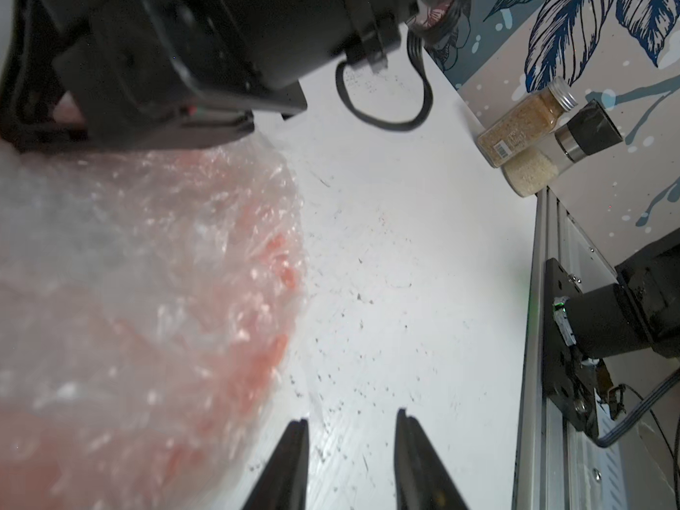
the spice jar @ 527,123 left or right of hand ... Right.
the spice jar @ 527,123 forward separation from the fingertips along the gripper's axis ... 37 centimeters.
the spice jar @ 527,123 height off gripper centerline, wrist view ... Up: 3 centimeters.
